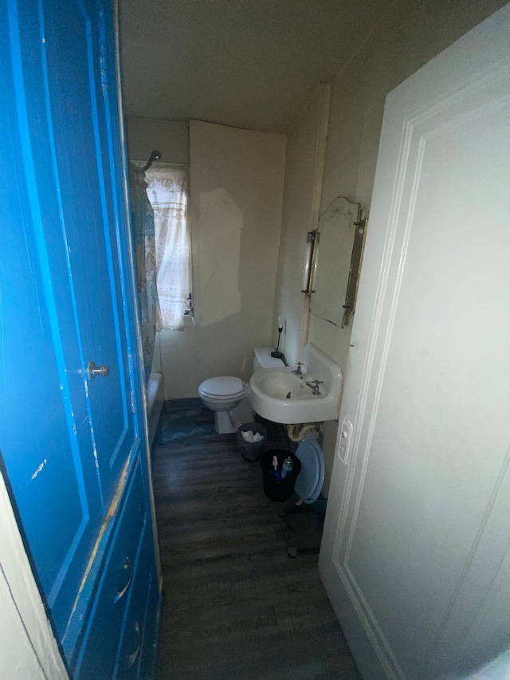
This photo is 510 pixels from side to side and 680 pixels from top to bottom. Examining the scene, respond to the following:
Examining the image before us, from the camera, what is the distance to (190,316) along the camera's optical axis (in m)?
2.60

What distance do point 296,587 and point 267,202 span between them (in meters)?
2.74

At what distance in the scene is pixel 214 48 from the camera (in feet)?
4.57

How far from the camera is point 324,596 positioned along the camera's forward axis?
1355 millimetres

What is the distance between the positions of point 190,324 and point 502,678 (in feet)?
8.25

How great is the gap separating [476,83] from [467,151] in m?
0.13

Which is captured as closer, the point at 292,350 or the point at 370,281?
the point at 370,281

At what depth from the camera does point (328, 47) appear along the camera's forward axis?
4.33ft

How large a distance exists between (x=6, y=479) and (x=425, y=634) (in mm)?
1131

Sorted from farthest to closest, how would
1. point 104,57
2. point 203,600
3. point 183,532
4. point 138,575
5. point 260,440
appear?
point 260,440 → point 183,532 → point 203,600 → point 138,575 → point 104,57

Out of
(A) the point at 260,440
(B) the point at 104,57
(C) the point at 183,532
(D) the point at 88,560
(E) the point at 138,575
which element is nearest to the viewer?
(D) the point at 88,560

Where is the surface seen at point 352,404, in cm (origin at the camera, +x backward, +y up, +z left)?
(-108, -26, -39)

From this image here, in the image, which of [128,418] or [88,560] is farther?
[128,418]

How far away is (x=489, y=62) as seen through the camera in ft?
1.83

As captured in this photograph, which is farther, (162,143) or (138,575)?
(162,143)

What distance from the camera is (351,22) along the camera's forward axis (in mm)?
1168

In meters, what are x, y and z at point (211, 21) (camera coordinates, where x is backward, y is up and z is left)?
(-1.22, 1.45, 0.20)

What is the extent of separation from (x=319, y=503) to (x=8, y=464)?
1.79 metres

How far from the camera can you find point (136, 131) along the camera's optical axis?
2.17 metres

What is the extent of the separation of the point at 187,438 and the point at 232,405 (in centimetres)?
53

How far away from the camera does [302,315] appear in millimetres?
1953

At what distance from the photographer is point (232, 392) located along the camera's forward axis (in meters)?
2.30

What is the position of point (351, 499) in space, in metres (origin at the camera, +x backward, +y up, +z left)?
(-1.11, -0.66, -0.40)
